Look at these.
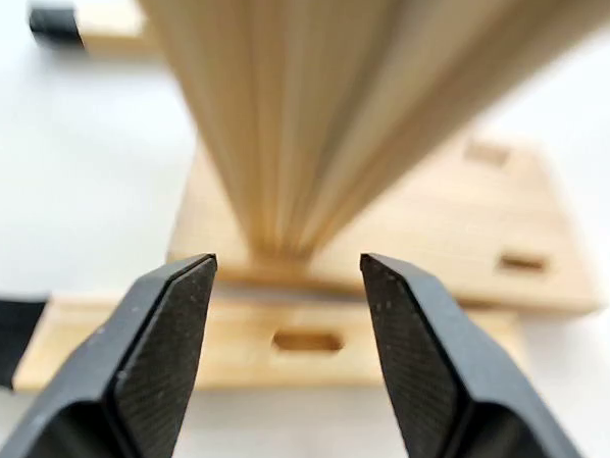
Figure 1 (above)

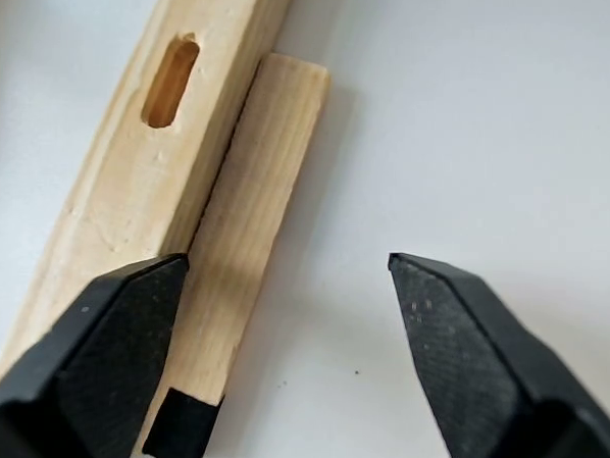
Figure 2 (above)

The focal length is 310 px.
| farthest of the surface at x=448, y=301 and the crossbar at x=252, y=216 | the crossbar at x=252, y=216 |
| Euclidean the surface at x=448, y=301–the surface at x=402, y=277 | 23 millimeters |
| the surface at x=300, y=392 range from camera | 103 millimeters |
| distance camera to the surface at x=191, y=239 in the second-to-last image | 118 millimeters |
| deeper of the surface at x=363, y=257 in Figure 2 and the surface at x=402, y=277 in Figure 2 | the surface at x=363, y=257 in Figure 2 |
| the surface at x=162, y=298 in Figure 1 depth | 65 millimeters |
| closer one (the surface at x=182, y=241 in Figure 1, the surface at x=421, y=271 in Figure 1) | the surface at x=421, y=271 in Figure 1 |
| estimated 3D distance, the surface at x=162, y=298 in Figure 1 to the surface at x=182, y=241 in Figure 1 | 56 millimeters |
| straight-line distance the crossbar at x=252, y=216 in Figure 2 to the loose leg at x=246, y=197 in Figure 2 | 7 millimeters |
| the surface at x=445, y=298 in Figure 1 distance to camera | 66 millimeters |
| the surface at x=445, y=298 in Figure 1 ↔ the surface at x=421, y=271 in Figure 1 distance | 10 millimeters |
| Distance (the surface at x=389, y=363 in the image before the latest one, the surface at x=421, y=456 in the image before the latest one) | 19 millimeters |
